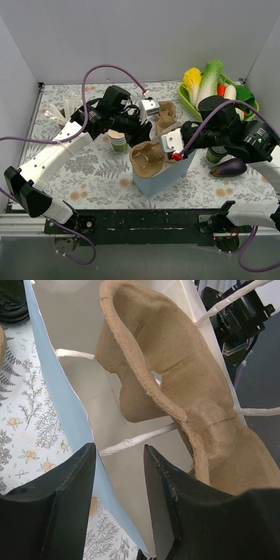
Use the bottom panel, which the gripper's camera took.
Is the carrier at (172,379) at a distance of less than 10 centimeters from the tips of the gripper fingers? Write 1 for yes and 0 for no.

1

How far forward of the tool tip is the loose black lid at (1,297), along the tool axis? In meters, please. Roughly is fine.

0.31 meters in the pointing direction.

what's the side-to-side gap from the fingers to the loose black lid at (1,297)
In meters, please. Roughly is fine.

Looks like 0.20 meters to the left.

